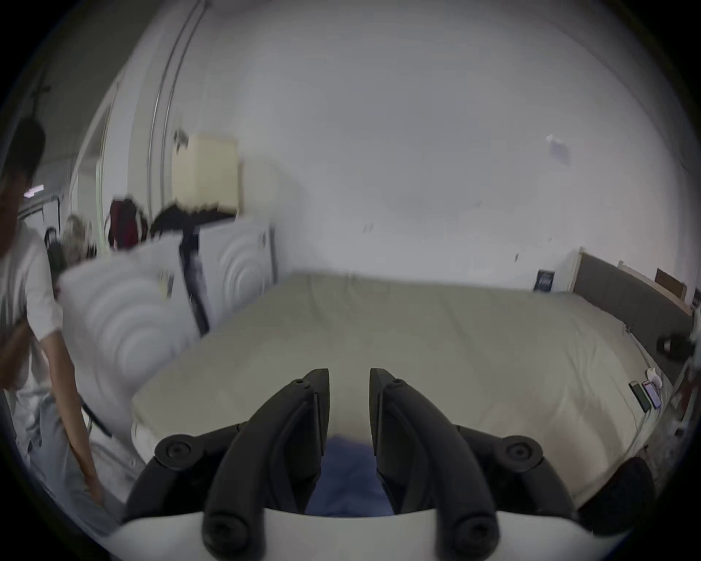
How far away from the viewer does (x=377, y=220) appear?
117.2 cm

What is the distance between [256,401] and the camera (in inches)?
17.35

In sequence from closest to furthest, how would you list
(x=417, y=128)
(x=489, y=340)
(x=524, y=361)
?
(x=524, y=361) → (x=489, y=340) → (x=417, y=128)

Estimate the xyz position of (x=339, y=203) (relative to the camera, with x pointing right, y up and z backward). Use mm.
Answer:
(-67, 467, -1197)

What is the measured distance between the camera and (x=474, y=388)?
1.523ft

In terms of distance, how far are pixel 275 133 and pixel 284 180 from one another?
1.234 feet

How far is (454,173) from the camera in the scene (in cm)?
98.7

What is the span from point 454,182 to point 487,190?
212 millimetres

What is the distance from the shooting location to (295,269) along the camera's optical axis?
1390mm

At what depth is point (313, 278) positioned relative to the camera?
1.38 metres

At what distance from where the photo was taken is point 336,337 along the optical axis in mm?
758

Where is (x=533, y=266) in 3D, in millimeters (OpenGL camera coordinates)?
(1168, 96, -991)

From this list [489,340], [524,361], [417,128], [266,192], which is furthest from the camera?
[266,192]

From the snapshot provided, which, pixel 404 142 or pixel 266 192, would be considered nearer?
pixel 404 142

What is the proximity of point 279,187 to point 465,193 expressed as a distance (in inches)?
46.17

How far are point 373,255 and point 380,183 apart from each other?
0.43m

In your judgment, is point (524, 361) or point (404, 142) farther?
point (404, 142)

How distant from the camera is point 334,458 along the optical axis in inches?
12.17

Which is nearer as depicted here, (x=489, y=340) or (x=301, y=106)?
(x=489, y=340)

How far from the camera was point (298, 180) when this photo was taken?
1.21m

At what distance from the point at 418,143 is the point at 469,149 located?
1.023 ft

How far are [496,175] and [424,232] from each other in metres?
0.59

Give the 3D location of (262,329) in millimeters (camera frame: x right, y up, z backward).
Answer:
(-366, -201, -794)
